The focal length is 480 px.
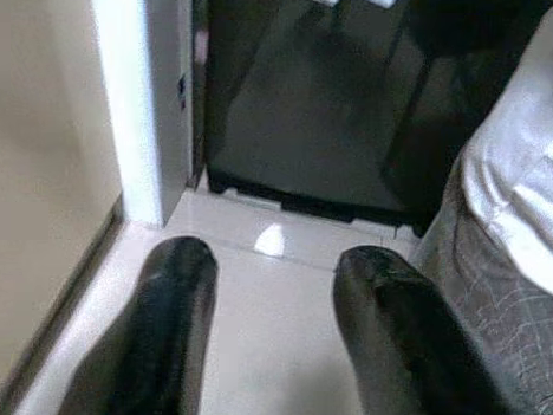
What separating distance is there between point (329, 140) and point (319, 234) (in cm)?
22.4

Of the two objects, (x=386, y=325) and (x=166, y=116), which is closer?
(x=386, y=325)

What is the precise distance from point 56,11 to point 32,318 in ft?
1.578

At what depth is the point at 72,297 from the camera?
90.7 cm

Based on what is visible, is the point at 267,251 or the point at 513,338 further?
the point at 267,251

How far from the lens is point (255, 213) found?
3.689 ft

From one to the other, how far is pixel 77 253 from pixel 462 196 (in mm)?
657

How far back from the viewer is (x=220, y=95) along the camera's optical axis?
3.164 feet

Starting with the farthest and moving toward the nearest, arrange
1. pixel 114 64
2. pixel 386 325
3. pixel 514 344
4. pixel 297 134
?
pixel 297 134
pixel 114 64
pixel 514 344
pixel 386 325

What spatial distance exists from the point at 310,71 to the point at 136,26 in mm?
321

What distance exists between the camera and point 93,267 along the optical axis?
96.3cm

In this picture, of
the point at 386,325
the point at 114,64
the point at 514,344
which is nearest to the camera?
the point at 386,325

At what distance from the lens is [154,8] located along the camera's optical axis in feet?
2.454

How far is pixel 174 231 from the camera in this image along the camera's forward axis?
106.6 centimetres

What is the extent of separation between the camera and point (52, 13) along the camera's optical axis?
0.627 metres

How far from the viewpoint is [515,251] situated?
0.516 metres

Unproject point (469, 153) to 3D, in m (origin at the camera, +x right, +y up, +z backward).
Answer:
(0.219, 0.062, -0.570)

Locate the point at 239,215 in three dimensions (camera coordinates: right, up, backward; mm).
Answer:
(-88, -19, -1114)

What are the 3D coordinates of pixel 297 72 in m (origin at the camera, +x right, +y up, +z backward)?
(0.036, 0.250, -0.902)

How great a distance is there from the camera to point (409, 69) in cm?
86.0

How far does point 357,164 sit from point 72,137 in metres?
0.571

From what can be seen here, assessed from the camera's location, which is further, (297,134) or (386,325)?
(297,134)

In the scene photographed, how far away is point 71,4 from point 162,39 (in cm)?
16.7
